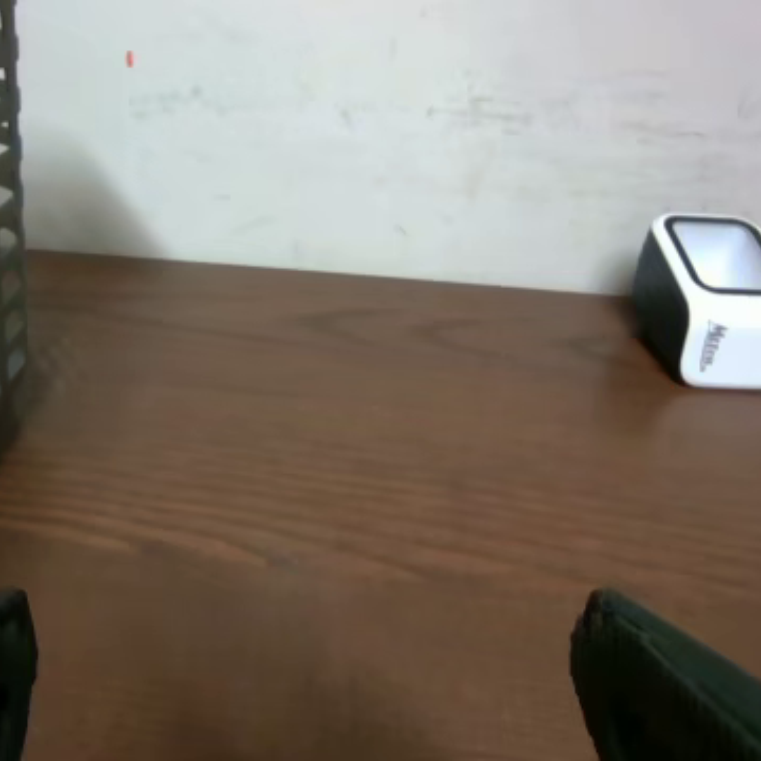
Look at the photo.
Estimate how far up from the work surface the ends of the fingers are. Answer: about 16.5cm
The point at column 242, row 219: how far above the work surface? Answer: about 4.2cm
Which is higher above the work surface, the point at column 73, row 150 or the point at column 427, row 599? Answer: the point at column 73, row 150
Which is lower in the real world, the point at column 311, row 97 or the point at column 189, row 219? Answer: the point at column 189, row 219
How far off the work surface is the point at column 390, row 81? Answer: about 16.2cm
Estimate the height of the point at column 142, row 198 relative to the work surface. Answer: about 5.4cm
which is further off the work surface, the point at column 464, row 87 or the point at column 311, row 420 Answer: the point at column 464, row 87
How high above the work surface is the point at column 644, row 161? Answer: about 11.7cm
